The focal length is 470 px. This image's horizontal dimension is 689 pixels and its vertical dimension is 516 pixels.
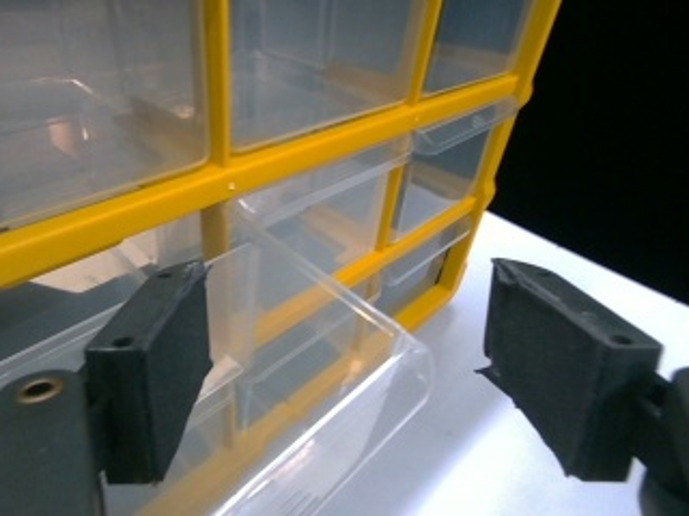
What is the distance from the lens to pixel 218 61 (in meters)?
0.146

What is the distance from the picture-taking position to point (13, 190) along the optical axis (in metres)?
0.128

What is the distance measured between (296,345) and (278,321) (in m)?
0.011

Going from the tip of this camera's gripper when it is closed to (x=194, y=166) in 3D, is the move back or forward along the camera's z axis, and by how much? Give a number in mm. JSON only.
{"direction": "forward", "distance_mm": 49}

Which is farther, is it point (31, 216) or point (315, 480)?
point (31, 216)

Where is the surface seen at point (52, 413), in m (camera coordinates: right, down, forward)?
(-0.038, 0.021, 0.059)

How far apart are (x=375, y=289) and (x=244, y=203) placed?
5.76 inches

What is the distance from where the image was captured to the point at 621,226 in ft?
3.518

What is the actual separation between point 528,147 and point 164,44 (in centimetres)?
113.7

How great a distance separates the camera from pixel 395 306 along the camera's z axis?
392mm

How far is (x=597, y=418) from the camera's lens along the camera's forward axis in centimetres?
8.0

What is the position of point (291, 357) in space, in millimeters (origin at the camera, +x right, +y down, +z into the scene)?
(-21, 39, 179)

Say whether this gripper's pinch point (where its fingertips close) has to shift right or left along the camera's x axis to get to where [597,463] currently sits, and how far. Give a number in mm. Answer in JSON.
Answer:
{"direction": "right", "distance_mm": 41}

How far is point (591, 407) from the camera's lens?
0.262 ft

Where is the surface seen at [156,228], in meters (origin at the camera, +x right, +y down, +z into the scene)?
(-0.070, -0.011, 0.169)

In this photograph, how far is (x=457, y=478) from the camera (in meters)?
0.318

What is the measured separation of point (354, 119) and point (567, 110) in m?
1.007

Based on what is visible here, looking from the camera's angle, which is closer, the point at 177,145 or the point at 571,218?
the point at 177,145

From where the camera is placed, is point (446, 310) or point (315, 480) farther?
point (446, 310)

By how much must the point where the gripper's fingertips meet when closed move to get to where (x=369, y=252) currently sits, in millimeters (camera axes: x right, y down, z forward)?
(14, -11, 187)

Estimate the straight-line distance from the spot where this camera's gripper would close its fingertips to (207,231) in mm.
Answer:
83

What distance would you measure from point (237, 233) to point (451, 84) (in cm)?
16.5

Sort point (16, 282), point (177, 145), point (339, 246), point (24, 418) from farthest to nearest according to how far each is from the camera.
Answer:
point (339, 246) > point (177, 145) > point (16, 282) > point (24, 418)

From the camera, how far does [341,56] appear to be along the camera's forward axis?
19.5cm

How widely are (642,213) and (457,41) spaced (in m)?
0.967

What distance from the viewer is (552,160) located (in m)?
1.122

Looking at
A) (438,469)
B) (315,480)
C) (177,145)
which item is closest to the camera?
(315,480)
